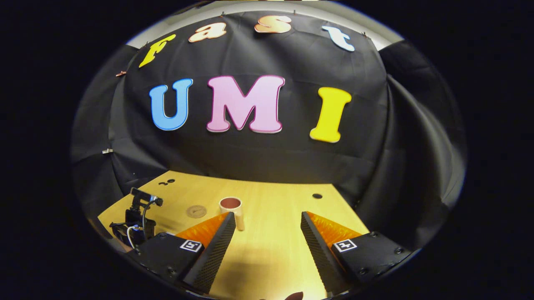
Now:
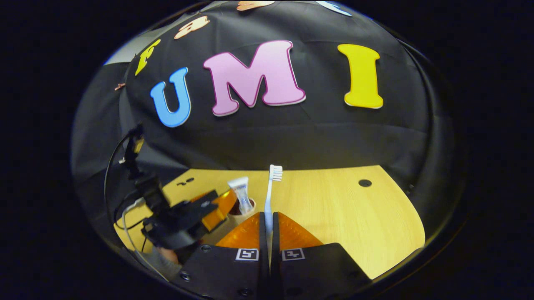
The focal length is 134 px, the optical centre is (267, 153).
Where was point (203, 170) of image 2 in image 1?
[183, 173]
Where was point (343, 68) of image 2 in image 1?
[316, 109]
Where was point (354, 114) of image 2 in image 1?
[315, 144]
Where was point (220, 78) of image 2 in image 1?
[220, 99]
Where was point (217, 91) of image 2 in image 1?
[215, 110]
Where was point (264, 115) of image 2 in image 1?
[247, 137]
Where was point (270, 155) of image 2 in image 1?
[244, 168]
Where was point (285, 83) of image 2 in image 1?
[269, 115]
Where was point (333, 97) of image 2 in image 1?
[302, 130]
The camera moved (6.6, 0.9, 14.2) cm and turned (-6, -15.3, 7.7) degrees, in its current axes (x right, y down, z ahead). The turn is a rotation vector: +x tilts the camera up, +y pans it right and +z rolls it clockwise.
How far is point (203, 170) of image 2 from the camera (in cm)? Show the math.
Same point in image 1: (183, 173)
Lens distortion: too large to triangulate
Estimated depth ≈ 78.7 cm
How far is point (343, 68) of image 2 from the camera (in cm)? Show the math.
Same point in image 1: (316, 109)
Lens distortion: too large to triangulate
Estimated depth ≈ 30.0 cm
